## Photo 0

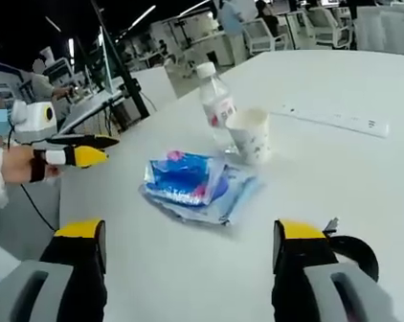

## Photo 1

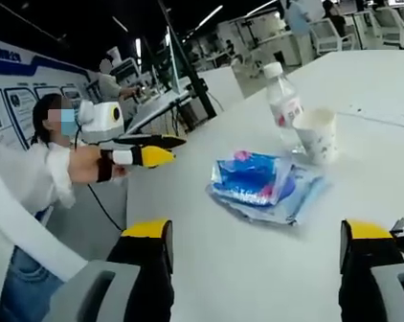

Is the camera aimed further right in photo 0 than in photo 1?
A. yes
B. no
A. yes
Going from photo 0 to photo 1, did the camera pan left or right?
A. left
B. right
A. left
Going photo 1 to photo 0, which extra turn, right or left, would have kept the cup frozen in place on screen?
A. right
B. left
B. left
